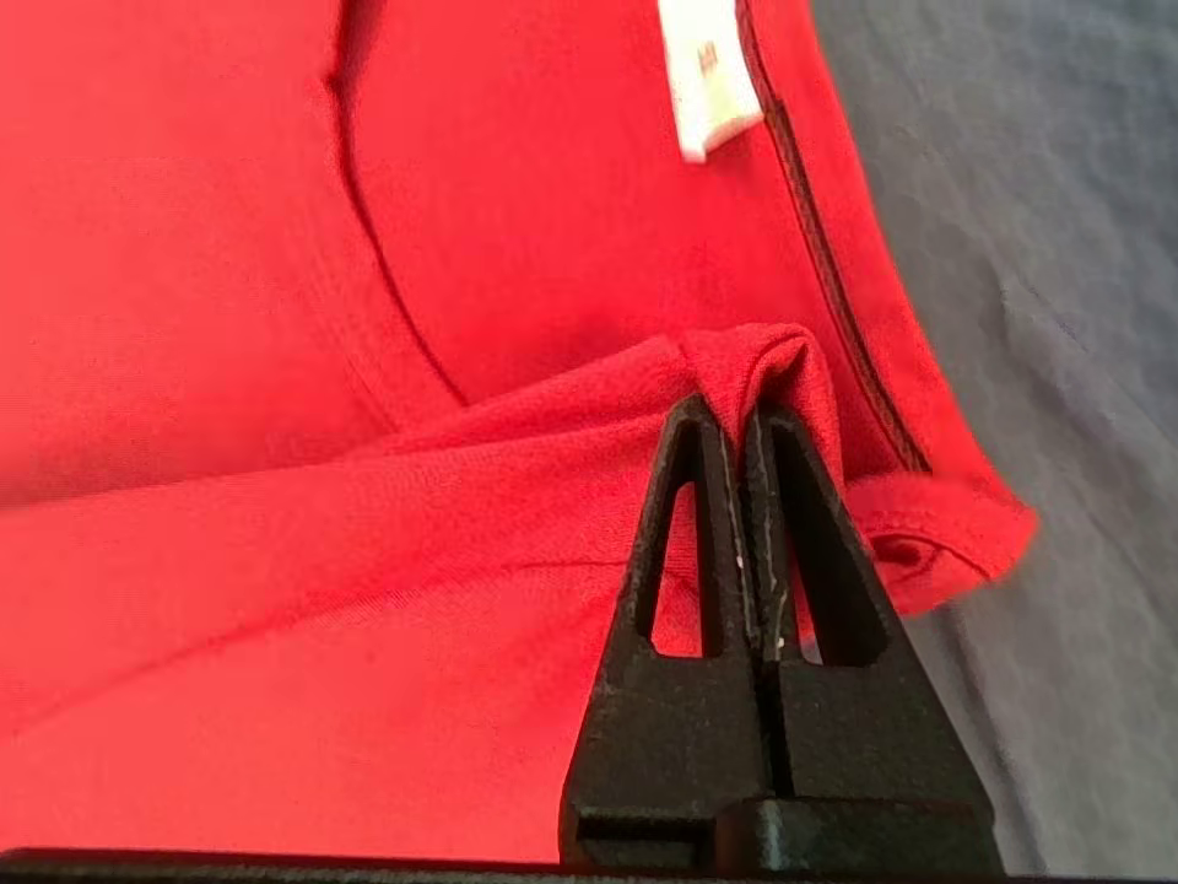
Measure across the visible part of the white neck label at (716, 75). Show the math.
True size ≈ 1.4 cm
Endpoints: (668, 83), (747, 71)
Size in the image = √((747 - 668)² + (83 - 71)²) = 80 px
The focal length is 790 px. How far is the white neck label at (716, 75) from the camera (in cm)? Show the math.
Depth = focal length · true size / size in the image = 790 · 1.4 / 80 = 13.8 cm
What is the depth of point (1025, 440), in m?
0.135
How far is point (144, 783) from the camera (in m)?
0.168
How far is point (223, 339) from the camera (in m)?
0.163
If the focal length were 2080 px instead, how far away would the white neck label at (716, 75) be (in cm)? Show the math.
Depth = focal length · true size / size in the image = 2080 · 1.4 / 80 = 36.4 cm
